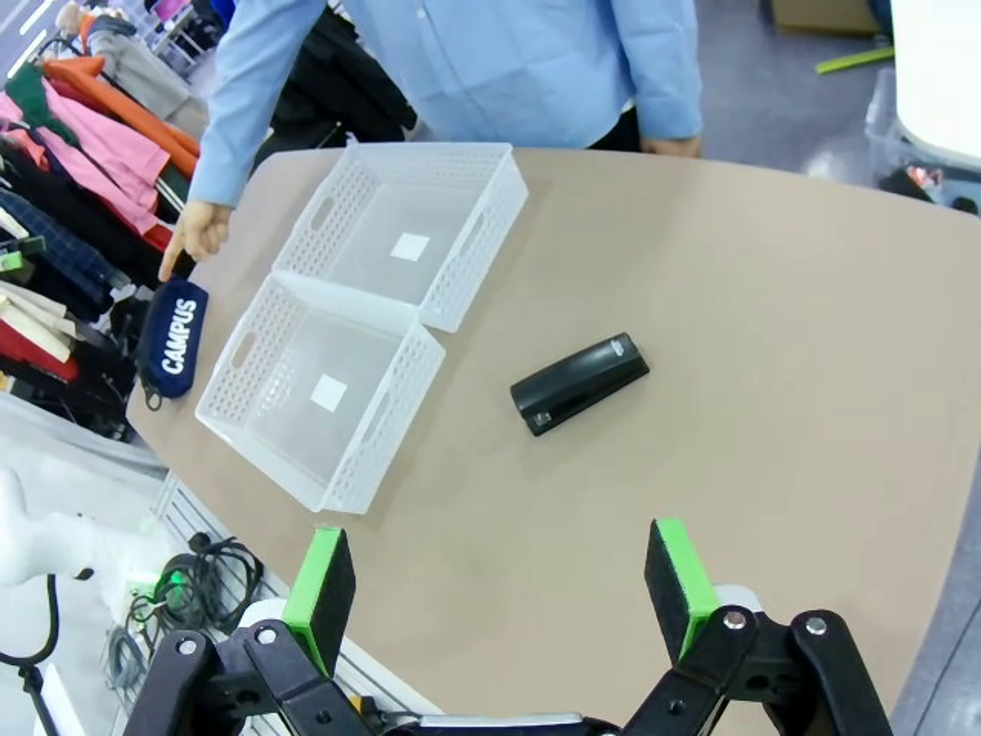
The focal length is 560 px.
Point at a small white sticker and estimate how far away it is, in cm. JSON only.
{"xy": [410, 246], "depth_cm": 68.2}
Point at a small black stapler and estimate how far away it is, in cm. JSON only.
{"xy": [554, 394], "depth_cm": 46.0}
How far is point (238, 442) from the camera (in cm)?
60.3
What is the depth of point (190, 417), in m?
0.784
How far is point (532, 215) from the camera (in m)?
0.607
